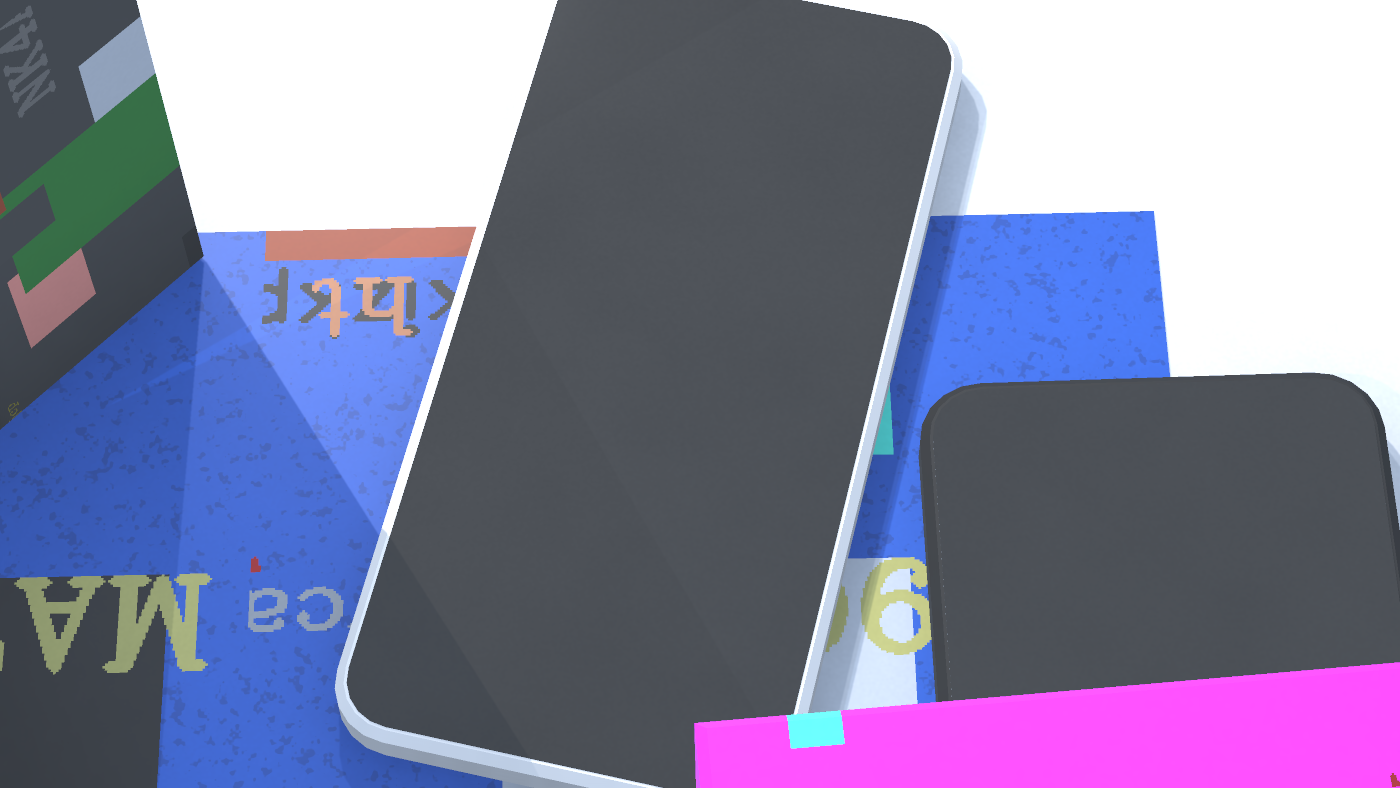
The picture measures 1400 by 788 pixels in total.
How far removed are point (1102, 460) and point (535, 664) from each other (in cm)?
9.7

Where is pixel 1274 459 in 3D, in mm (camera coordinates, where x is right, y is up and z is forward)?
(92, -10, 552)

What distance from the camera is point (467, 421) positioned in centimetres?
55.6

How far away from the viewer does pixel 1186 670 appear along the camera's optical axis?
0.534 meters

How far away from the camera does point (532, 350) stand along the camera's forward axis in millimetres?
562

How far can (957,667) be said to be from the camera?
53.5 centimetres

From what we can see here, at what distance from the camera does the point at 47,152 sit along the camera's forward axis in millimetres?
523

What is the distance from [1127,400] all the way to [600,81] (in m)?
0.106

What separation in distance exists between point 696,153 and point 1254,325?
0.097m

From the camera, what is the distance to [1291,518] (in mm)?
546

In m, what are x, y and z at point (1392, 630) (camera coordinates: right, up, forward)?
(0.108, -0.037, 0.537)

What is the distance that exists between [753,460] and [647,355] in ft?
0.085

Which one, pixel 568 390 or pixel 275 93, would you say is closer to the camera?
pixel 568 390

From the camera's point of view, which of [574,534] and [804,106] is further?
[804,106]

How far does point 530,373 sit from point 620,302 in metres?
0.020

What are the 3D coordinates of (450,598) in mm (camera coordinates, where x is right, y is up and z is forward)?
(-39, -32, 541)

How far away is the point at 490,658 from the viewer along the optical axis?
0.536 metres

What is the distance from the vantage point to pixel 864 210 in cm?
57.5

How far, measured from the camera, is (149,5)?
23.87 inches

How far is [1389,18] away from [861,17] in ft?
0.306
